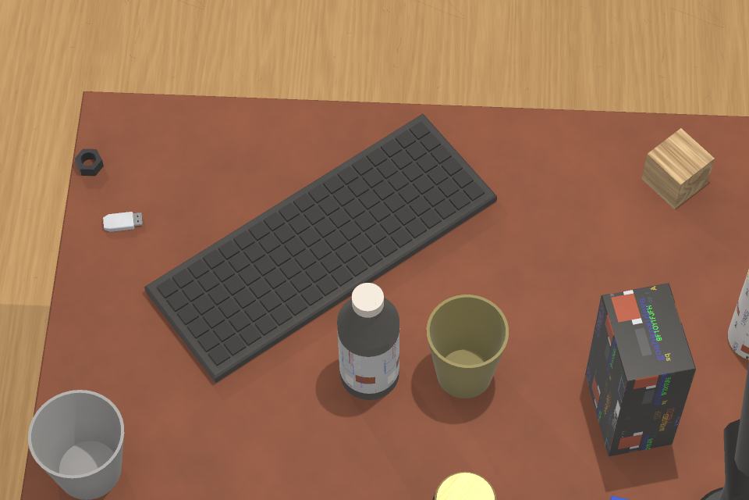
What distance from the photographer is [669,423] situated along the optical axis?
1.81 meters

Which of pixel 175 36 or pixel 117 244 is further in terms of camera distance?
pixel 175 36

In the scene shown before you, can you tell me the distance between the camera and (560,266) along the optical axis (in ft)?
6.43

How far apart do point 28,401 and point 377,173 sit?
2.581 ft

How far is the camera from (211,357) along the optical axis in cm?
189.3

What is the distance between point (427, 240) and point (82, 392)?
39.9cm

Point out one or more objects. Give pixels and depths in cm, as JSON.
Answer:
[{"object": "block", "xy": [677, 168], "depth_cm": 195.9}, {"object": "box", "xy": [639, 369], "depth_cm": 171.2}]

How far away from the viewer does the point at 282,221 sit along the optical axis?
1.97 metres

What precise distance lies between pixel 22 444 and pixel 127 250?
648 millimetres

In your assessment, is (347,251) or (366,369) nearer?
(366,369)

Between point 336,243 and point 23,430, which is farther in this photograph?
point 23,430

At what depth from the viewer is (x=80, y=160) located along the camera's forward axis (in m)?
2.02

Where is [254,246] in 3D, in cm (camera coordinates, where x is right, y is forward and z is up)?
(-12.4, 195.5, 0.4)

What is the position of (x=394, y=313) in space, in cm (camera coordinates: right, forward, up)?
(1.9, 179.7, -6.1)

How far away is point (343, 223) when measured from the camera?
77.48 inches

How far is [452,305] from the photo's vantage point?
184.2 cm

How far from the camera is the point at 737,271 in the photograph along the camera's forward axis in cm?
195.5

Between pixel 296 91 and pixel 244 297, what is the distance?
0.92 meters
